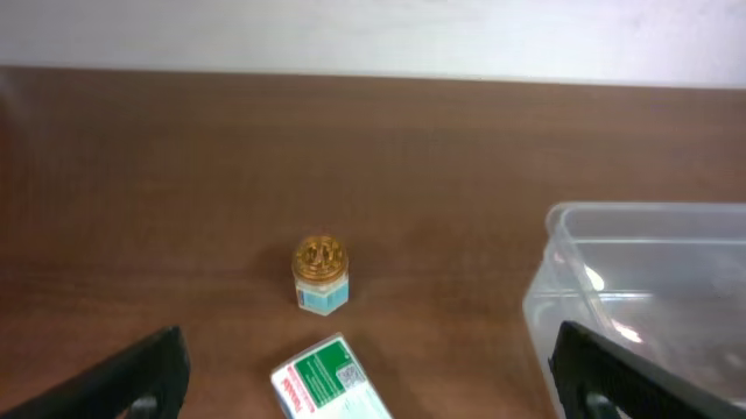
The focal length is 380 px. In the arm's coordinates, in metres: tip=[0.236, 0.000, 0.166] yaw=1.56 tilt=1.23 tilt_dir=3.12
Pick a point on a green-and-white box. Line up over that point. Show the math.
Green-and-white box: at (324, 389)
Going straight down, the gripper lands: below the image
Offset right in the image ≈ -0.022 m
Offset up in the image ≈ 0.040 m
Image right, in the arm's axes = (cos(yaw), sin(yaw)) = (cos(1.56), sin(1.56)) = (0.011, 1.000)
Image up, in the arm's axes = (-sin(yaw), cos(yaw)) = (-1.000, 0.011)
Move = offset right * image right + offset up * image up = -0.022 * (0.011, 1.000) + 0.040 * (-1.000, 0.011) = (-0.040, -0.022) m
Target = tip + move = (0.236, 0.000) + (-0.040, -0.022) = (0.196, -0.022) m
Length of the move = sqrt((-0.040)^2 + (-0.022)^2) = 0.046 m
Lined up before moving (within 0.02 m)? 0.046 >= 0.02, so no
